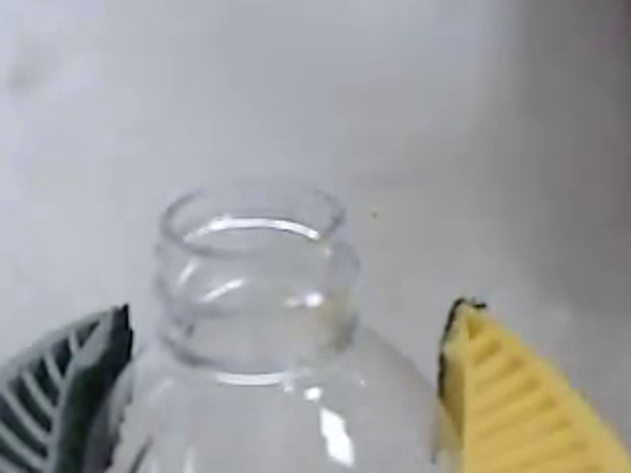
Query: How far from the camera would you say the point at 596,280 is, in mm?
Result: 232 mm, roughly.
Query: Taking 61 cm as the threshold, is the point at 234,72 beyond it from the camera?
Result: no
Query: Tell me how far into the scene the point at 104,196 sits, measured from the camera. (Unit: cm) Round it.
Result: Maybe 24 cm.
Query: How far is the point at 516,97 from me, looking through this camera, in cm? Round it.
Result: About 26 cm.
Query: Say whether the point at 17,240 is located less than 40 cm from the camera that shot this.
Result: yes
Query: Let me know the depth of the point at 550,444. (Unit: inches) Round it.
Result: Maybe 4 in.
